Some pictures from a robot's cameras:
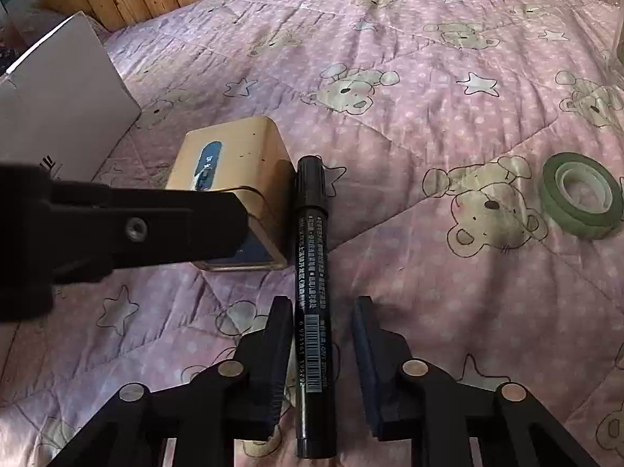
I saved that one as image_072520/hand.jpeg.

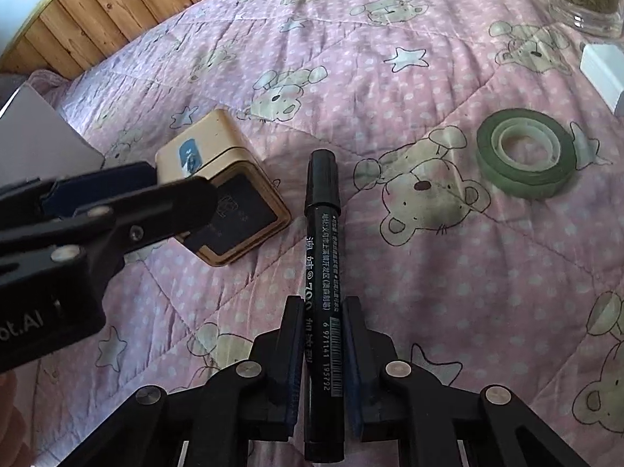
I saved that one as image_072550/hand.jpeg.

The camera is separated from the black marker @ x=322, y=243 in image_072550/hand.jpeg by 0.129 m.
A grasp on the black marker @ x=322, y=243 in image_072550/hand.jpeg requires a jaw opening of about 0.013 m.
